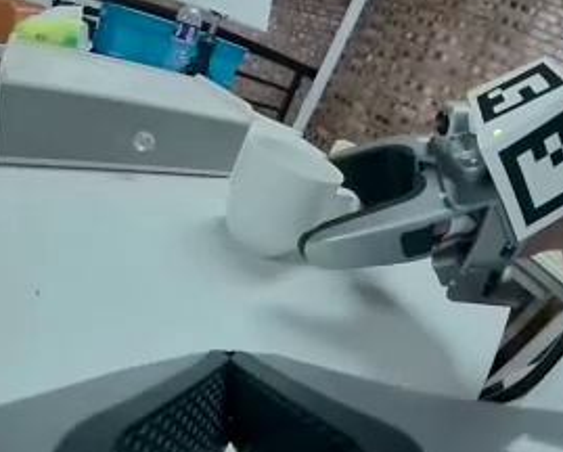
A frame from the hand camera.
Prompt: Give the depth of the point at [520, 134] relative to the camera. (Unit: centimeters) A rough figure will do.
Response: Approx. 14cm.

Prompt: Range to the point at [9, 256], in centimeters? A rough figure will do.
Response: Approx. 14cm.

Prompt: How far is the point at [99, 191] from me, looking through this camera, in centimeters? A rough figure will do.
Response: Approx. 22cm.

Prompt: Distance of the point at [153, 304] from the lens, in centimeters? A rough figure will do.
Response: Approx. 17cm.

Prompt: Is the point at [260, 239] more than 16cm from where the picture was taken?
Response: Yes.

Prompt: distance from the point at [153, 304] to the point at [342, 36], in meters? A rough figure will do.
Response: Approx. 2.81m.

